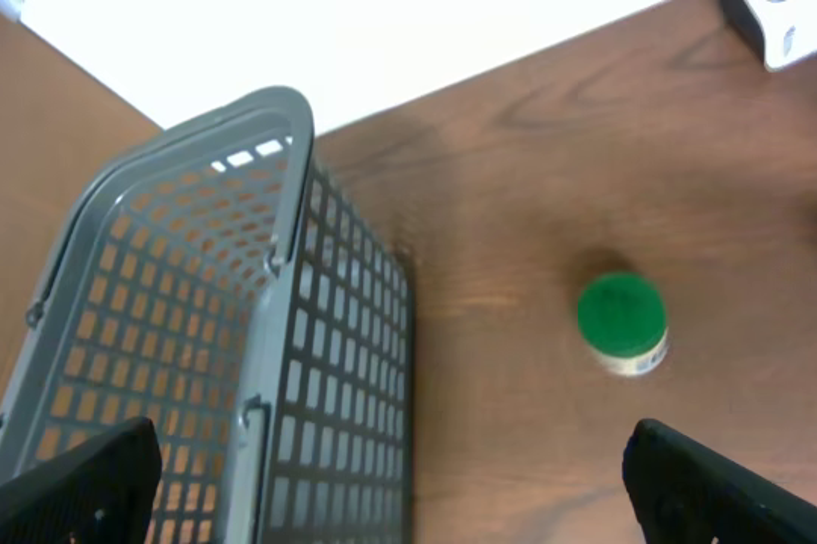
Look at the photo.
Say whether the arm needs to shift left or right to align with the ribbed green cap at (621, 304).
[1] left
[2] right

2

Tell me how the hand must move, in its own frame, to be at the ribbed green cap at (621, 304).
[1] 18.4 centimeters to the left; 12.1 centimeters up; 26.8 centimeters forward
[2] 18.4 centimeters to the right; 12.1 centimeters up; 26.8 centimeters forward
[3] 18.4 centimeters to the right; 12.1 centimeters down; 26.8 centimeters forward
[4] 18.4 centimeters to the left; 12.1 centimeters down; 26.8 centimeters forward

3

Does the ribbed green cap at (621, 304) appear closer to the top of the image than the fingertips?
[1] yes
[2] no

1

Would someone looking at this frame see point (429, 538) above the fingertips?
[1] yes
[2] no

2

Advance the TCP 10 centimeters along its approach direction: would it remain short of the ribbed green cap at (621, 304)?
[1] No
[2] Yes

2

